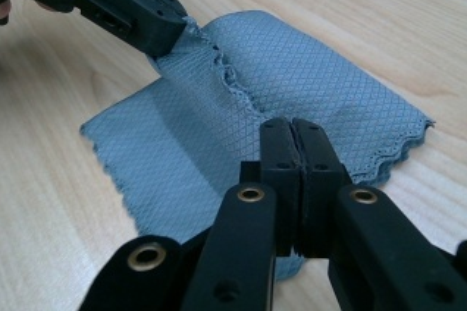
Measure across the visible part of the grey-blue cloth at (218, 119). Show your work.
Actual span ≈ 13.2 cm
Edges: (98, 155), (370, 76)
Apparent span = sqrt((370 - 98)^2 + (155 - 76)^2) = 283 px
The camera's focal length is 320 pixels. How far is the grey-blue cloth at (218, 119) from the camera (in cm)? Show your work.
Depth = focal length * actual span / apparent span = 320 * 13.2 / 283 = 14.9 cm
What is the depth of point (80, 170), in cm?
15.3
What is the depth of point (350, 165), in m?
0.118
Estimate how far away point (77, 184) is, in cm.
14.9
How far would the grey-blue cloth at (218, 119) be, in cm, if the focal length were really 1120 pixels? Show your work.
Depth = focal length * actual span / apparent span = 1120 * 13.2 / 283 = 52.2 cm
